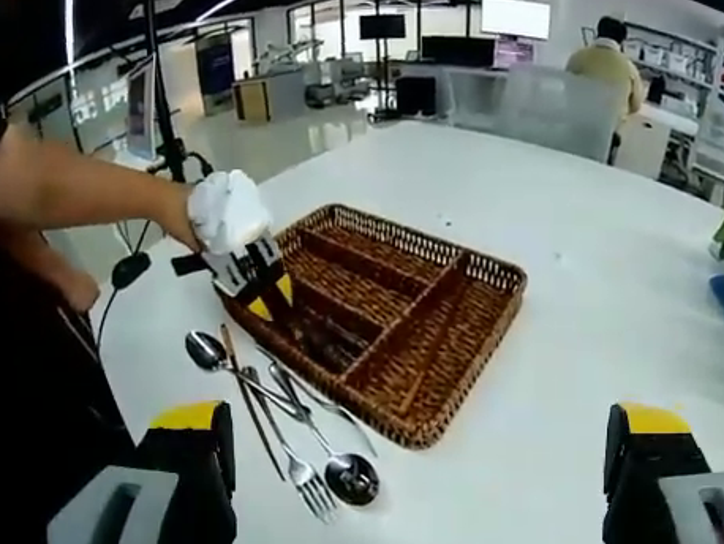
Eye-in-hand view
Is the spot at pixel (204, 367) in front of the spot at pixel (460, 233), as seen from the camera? yep
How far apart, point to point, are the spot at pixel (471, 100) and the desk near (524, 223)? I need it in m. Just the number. 1.533
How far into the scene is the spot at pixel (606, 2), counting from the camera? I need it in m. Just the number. 2.348
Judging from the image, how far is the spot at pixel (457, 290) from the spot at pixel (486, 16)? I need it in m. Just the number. 3.029
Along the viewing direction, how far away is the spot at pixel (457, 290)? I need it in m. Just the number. 0.436
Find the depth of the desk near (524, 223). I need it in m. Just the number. 0.562
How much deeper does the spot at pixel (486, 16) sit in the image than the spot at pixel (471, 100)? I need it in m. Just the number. 0.450
